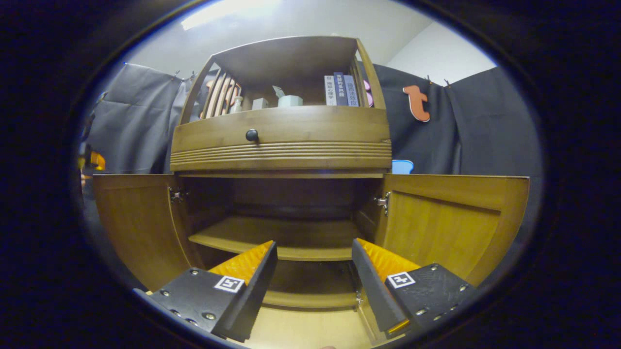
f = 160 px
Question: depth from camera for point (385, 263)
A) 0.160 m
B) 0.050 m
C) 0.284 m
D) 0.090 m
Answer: D) 0.090 m

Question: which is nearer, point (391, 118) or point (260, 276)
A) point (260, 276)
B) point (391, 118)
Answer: A) point (260, 276)

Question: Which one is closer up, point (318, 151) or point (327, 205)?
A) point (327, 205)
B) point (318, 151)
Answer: B) point (318, 151)

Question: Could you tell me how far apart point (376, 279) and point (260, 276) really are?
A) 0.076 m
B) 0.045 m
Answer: A) 0.076 m

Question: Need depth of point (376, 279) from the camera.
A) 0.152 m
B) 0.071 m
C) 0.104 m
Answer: B) 0.071 m

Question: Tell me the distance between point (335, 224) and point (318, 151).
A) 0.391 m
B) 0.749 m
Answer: A) 0.391 m

